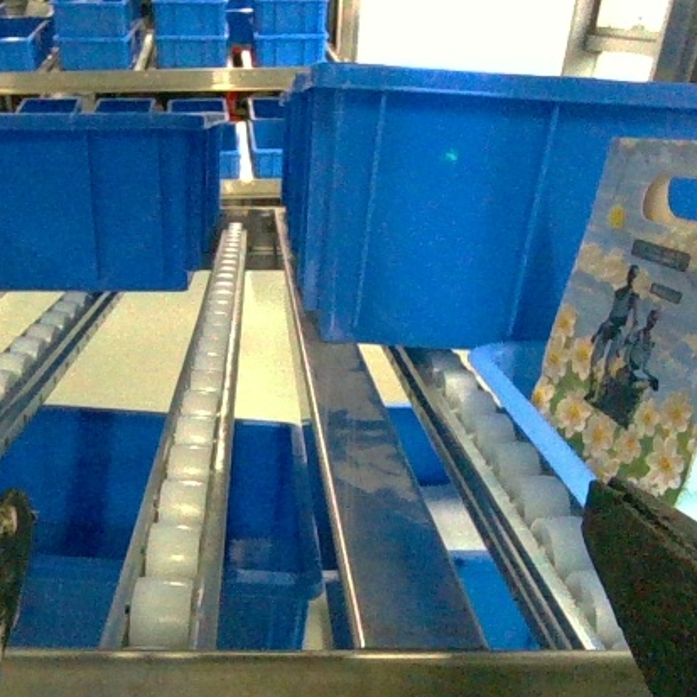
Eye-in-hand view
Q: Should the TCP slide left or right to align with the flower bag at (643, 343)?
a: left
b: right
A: b
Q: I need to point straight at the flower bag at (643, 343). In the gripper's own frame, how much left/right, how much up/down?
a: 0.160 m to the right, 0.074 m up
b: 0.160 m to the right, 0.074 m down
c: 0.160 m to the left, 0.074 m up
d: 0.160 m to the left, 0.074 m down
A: b
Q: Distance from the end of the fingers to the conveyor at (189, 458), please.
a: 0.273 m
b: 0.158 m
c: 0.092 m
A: a
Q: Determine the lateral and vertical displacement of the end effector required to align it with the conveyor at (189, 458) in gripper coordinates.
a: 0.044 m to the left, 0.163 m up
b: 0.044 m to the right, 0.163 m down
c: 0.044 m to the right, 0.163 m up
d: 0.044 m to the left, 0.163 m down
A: d
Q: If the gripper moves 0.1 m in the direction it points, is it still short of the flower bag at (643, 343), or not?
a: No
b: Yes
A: b
